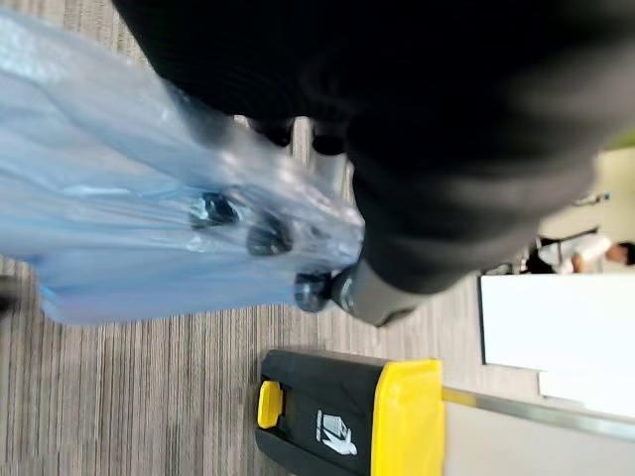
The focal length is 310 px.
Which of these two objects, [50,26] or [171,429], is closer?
[50,26]

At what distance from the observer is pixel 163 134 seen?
0.094 m

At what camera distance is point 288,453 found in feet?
2.525

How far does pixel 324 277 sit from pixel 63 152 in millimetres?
102

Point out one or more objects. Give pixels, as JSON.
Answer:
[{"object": "blue bag", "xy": [118, 227]}]

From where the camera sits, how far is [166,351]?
0.647 metres

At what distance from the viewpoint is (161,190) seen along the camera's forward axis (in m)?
0.119

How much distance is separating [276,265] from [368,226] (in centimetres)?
6.9

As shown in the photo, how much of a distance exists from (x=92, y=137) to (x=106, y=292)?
101 mm

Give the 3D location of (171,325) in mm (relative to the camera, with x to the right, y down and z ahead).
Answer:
(-321, 147, 655)

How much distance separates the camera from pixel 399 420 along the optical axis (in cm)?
59.4

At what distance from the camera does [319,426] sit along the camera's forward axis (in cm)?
71.7

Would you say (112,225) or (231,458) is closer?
(112,225)

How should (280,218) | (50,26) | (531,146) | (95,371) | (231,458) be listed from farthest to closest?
(231,458), (95,371), (280,218), (50,26), (531,146)

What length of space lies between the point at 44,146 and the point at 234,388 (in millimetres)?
768

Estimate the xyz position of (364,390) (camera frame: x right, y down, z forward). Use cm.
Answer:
(8.4, 27.6, 64.0)

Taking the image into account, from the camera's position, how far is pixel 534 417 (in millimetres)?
720

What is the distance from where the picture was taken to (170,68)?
0.244 feet
